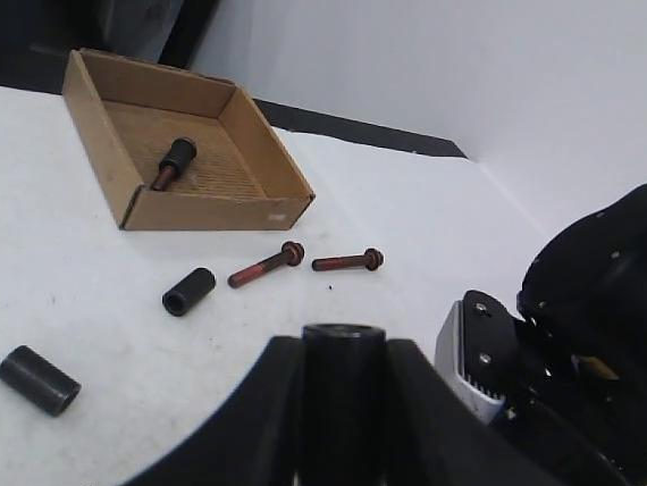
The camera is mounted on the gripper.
point 291,303/point 377,399 closer to camera: point 377,399
distance point 295,47 to the plain tan cardboard box located at 216,212: 87.9 cm
the black sleeve located at 341,437 depth from viewpoint: 10.7 cm
depth to the plain tan cardboard box located at 216,212: 40.9 cm
